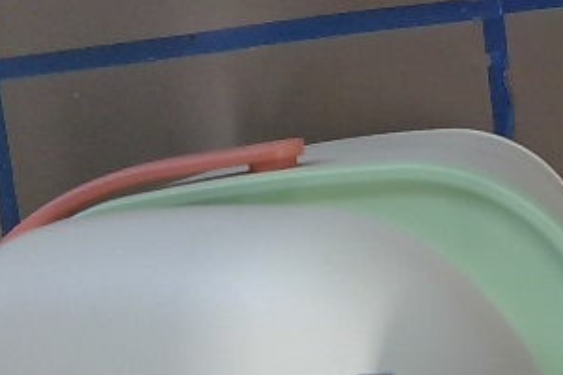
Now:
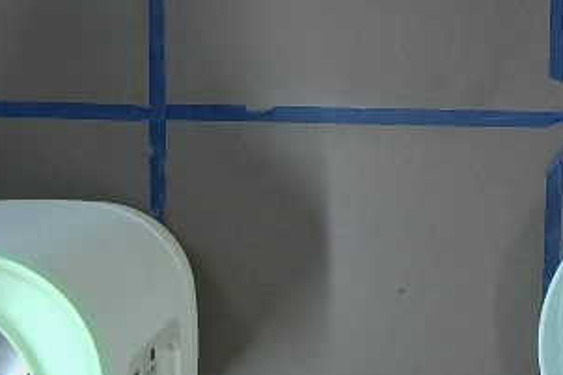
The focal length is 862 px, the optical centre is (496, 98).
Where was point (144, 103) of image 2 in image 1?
out of view
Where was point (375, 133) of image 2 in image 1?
out of view
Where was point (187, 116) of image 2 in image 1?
[533, 5]
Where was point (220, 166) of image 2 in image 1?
out of view
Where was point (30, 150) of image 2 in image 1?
[324, 80]
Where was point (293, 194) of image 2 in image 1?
out of view
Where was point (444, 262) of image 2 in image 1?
out of view
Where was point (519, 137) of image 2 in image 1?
out of view
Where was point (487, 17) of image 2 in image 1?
out of view
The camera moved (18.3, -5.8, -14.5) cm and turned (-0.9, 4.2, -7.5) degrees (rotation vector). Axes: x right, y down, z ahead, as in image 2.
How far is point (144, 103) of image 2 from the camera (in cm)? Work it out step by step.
Match in image 1: out of view, so can't triangulate
Depth by eye ~ 53.0 cm
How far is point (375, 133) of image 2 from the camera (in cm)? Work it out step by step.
Match in image 1: out of view, so can't triangulate
Depth by eye ~ 52.8 cm
